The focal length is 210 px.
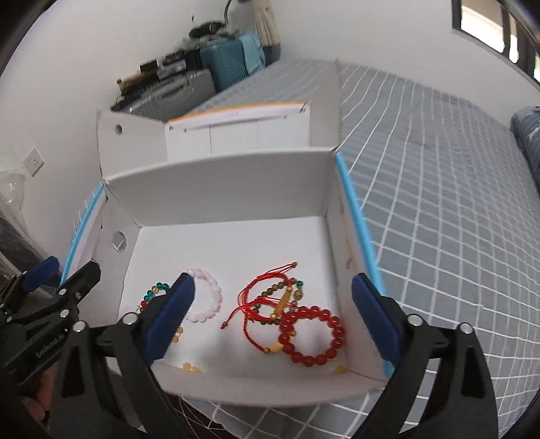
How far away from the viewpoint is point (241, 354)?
0.663 ft

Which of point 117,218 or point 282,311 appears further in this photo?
point 117,218

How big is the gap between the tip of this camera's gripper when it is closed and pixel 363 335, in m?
0.101

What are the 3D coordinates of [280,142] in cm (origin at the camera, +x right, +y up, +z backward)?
(1.0, 16.8, -42.9)

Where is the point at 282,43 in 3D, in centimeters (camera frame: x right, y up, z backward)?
(4.5, 106.3, -91.5)

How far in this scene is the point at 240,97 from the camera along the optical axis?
27.99 inches

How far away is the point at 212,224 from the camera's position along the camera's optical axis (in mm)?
316

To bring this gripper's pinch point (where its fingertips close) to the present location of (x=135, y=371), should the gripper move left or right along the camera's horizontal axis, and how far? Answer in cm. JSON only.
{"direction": "left", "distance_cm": 4.3}

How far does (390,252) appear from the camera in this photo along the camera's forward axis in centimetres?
26.3

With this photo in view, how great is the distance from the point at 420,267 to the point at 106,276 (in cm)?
45.9

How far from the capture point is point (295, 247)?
282mm

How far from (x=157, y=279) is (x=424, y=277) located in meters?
0.385

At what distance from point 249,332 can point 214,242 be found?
13.9 cm

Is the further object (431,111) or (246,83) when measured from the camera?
(246,83)

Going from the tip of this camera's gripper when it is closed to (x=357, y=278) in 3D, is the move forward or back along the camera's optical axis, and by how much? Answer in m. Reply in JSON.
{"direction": "back", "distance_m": 0.028}

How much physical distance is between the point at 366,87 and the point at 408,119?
10.44 inches

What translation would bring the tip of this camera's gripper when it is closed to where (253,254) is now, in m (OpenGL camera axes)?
(-0.031, -0.011, -0.151)

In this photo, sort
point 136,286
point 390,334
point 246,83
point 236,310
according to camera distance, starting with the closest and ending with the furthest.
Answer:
point 390,334
point 236,310
point 136,286
point 246,83

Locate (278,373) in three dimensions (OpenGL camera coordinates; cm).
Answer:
(0.3, -17.2, -18.7)

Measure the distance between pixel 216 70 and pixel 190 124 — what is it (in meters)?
0.585

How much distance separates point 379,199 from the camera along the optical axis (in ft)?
1.080

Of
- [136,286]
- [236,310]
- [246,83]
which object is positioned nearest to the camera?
[236,310]

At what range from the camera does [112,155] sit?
250 mm

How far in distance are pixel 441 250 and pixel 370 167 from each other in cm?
22.0

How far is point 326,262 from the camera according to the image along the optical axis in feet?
0.869

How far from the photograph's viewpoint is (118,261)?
25.6 cm
